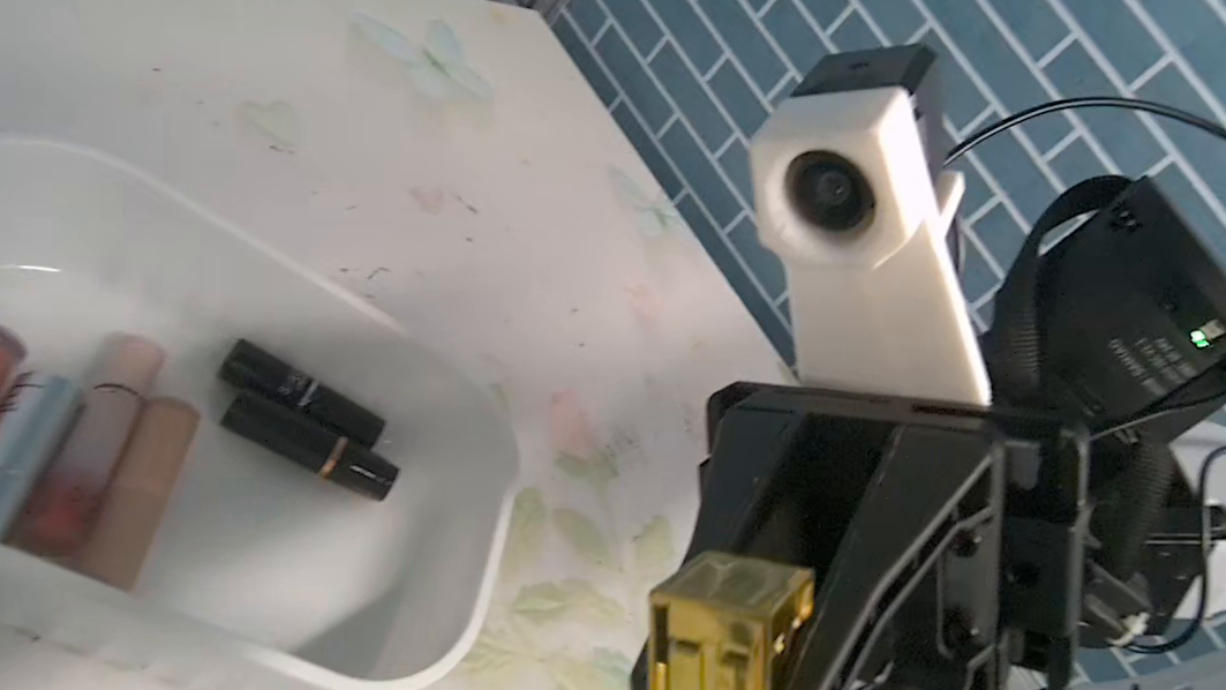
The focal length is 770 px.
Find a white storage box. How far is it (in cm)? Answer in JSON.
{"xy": [310, 598], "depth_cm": 34.2}
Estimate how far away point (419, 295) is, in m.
0.49
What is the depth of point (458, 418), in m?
0.39
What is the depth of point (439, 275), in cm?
50.9
